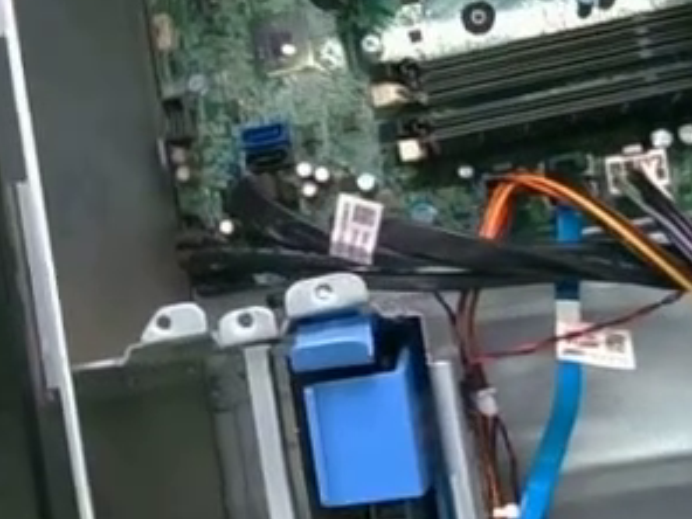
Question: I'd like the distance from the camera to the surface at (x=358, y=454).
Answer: about 7.5 in

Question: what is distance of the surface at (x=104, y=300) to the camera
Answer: about 9.5 in

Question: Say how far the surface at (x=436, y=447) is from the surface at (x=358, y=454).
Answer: about 0.8 in

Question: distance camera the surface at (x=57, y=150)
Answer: about 9.3 in

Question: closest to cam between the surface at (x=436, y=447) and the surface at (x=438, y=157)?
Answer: the surface at (x=436, y=447)

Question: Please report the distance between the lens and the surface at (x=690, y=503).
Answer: about 12.9 in

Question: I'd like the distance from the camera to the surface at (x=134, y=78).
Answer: about 12.4 in

